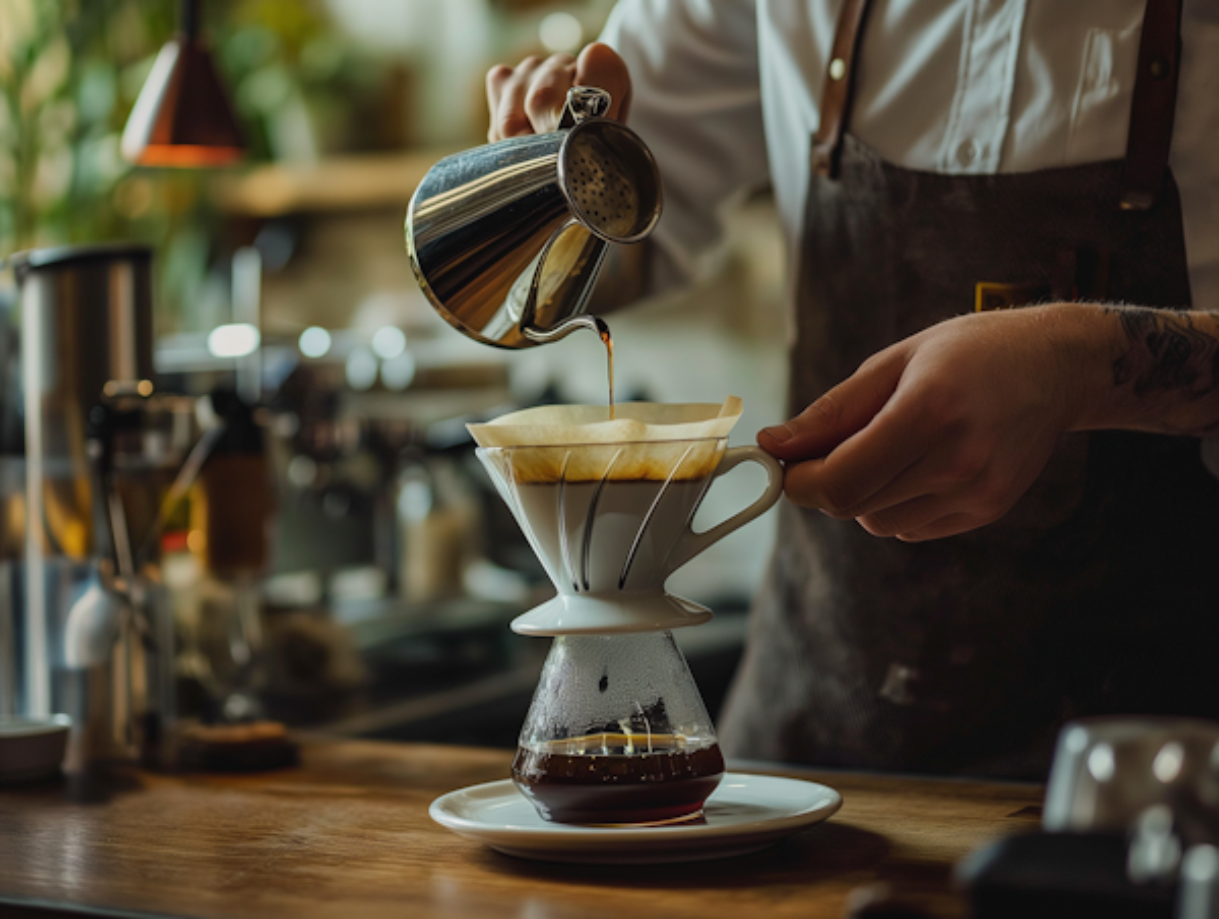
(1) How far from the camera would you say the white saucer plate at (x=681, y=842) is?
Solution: 88.0 cm.
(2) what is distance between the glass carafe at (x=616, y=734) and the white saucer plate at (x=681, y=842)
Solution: 6.2 cm.
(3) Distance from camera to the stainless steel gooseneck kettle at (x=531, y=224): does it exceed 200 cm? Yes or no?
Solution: No.
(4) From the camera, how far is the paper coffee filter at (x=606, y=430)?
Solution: 90.4 cm.
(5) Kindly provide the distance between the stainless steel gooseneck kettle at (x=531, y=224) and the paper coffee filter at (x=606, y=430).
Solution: 14.5 cm.
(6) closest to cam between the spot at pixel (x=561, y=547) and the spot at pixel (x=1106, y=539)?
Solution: The spot at pixel (x=561, y=547).
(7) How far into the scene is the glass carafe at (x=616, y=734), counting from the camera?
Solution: 91.8 cm.
